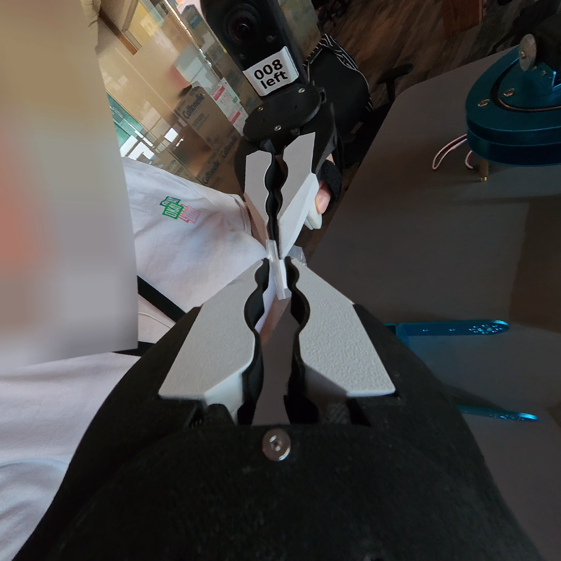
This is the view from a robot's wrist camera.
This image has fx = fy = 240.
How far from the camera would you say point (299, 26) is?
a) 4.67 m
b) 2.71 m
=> b
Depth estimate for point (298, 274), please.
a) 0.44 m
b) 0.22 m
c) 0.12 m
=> c
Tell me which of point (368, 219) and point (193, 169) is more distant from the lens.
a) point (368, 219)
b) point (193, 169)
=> b
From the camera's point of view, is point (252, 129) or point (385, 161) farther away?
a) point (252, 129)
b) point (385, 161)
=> b
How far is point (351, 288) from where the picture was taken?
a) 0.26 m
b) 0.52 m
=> a
